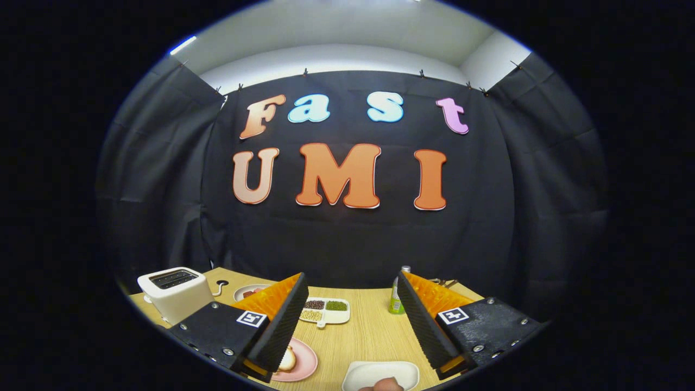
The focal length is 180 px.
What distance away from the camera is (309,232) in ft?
2.568

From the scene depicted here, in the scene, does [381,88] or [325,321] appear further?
[381,88]

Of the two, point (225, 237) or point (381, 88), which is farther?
point (225, 237)

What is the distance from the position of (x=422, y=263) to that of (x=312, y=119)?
0.972 metres

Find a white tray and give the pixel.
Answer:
(380,373)

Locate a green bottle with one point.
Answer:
(396, 297)

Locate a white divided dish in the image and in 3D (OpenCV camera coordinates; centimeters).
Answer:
(326, 310), at (-8.3, 38.3, 44.9)

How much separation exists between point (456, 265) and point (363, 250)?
0.492m

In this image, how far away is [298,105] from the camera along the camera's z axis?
82.3cm

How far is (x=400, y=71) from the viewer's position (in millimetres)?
791

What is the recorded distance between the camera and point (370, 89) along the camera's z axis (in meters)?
0.793

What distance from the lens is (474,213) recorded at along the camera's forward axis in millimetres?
739

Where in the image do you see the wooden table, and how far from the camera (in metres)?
(369, 331), 0.360 metres

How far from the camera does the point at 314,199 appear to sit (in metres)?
0.782

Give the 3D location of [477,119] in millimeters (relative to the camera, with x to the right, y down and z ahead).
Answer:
(732, -558, 747)

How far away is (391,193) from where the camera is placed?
2.495ft

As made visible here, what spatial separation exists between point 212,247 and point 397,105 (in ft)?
4.727

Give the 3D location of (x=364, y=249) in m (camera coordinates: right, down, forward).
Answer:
(0.048, 0.237, 0.760)

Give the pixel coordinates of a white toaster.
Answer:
[175, 293]

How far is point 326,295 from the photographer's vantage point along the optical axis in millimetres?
583

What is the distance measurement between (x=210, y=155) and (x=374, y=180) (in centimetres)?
109.1

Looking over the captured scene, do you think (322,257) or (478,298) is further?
(322,257)

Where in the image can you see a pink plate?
(304, 361)
